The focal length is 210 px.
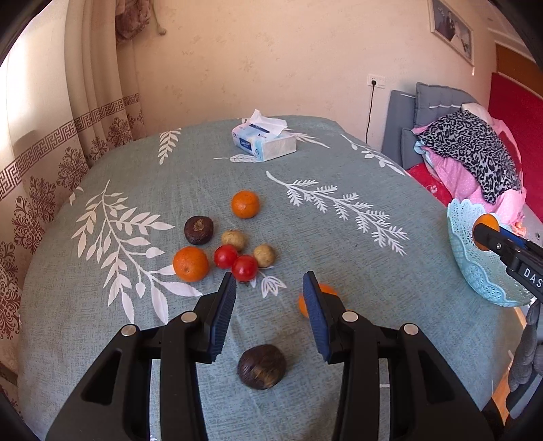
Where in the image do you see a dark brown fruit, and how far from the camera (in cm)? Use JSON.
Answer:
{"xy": [261, 366], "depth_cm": 12.7}

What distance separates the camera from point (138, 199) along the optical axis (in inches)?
12.78

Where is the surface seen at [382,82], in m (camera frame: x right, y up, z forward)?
(0.837, 1.050, 1.111)

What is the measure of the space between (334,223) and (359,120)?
1.385 meters

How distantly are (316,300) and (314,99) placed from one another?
135.7 centimetres

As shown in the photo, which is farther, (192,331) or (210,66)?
(210,66)

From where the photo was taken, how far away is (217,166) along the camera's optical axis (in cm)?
39.5

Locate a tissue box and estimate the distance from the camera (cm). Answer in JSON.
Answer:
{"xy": [264, 142], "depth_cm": 38.8}

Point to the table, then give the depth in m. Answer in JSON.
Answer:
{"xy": [339, 237], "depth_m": 0.266}

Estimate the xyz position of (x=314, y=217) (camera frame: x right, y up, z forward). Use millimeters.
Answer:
(65, 10, 296)

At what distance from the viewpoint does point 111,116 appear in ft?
1.849

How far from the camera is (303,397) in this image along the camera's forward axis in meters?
0.129

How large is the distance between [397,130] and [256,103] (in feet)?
3.531

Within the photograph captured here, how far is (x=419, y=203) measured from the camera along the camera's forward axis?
0.313 m

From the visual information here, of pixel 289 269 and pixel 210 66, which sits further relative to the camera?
pixel 210 66

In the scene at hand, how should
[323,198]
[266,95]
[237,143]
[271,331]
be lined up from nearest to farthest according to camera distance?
[271,331] → [323,198] → [237,143] → [266,95]

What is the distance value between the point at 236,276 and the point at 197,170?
0.865 feet

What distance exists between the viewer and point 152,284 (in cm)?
21.0

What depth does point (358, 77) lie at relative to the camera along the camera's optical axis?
3.510 feet

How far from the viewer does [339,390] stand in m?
0.127
